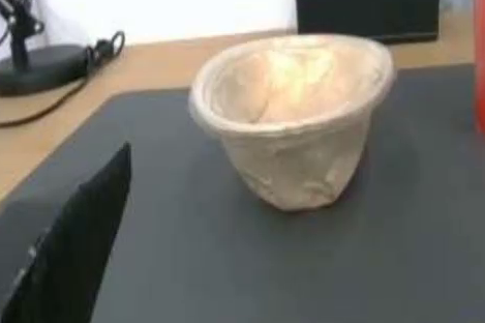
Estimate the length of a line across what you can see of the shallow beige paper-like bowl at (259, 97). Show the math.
Physical size ≈ 13.5 cm
Endpoints: (200, 72), (365, 141)
Apparent size = sqrt((365 - 200)^2 + (141 - 72)^2) = 179 px
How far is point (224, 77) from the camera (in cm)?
41.5
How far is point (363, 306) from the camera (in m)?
0.28
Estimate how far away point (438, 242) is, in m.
0.32
